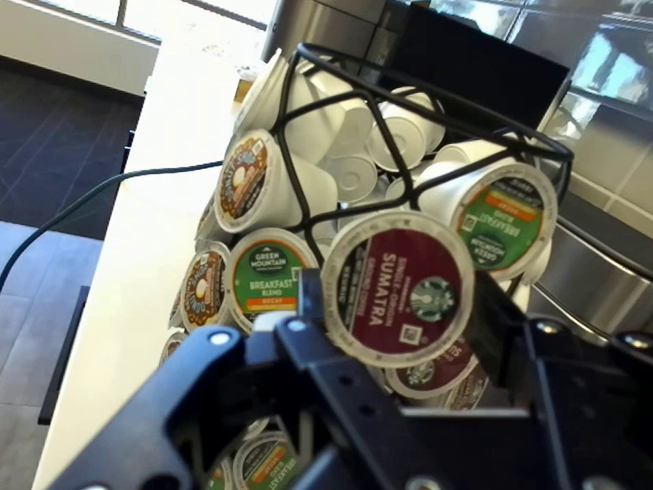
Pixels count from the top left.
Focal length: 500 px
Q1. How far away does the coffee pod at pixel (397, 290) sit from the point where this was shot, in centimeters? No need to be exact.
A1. 16 centimeters

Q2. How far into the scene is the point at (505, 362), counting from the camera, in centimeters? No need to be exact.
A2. 14 centimeters

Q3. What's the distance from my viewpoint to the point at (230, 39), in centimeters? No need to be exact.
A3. 371 centimeters

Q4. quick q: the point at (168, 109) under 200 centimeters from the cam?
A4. yes

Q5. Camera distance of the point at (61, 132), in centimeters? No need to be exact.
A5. 290 centimeters

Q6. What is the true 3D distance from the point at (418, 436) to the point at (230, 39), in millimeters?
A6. 4019 millimeters

